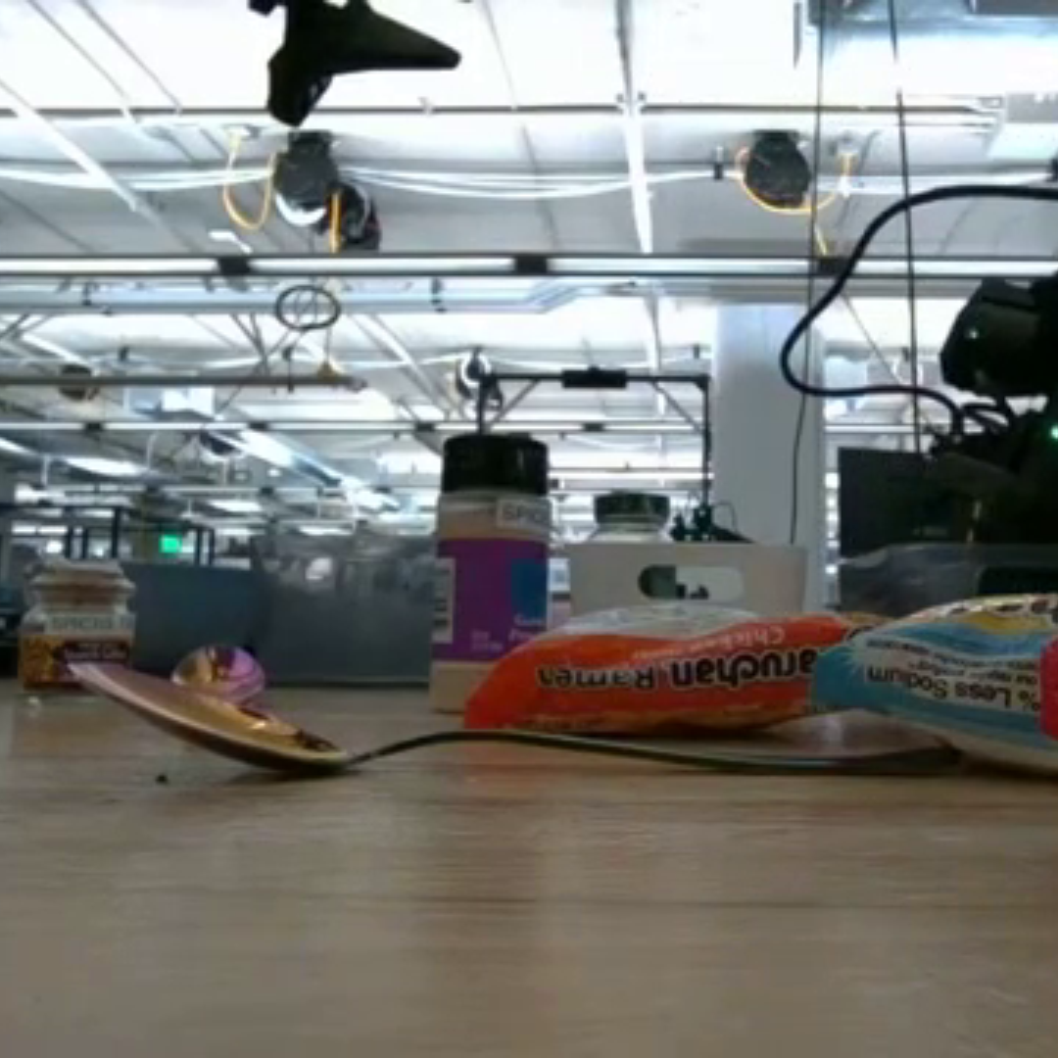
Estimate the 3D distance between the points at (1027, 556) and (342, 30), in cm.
48.7
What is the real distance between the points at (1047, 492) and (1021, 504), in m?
0.05
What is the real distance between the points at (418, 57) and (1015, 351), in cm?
39.3
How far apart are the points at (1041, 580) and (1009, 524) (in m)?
0.05
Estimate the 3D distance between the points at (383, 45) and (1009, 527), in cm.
44.6
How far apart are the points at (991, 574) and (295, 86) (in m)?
0.49
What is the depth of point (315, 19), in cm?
51.9
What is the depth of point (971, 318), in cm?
63.2
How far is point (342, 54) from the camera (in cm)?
51.6
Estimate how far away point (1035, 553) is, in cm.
56.5
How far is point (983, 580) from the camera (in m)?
0.60
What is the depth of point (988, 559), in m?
0.60
